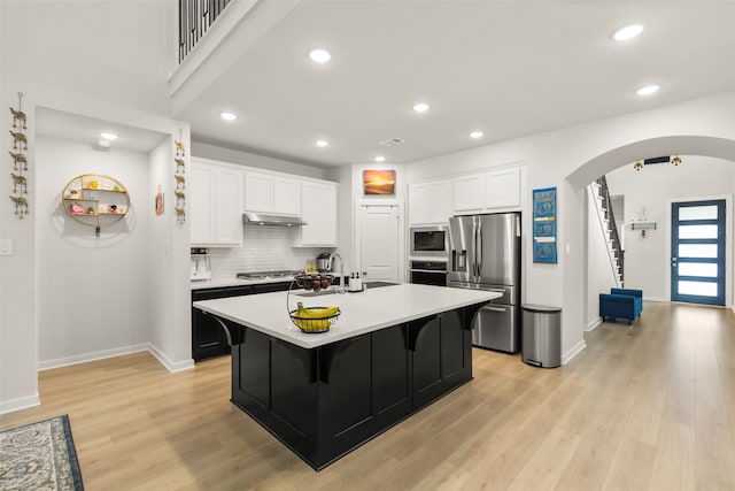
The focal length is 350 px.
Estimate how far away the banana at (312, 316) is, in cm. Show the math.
Endpoints: (290, 313), (337, 317)
Physical size ≈ 24.6 cm
Size in the image = √((337 - 290)² + (317 - 313)²) = 47 px
Depth = focal length · physical size / size in the image = 350 · 24.6 / 47 = 183.2 cm
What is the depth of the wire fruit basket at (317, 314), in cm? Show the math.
Endpoints: (312, 274), (312, 333)
Physical size ≈ 30.5 cm
Size in the image = 333 - 274 = 59 px
Depth = focal length · physical size / size in the image = 350 · 30.5 / 59 = 180.9 cm
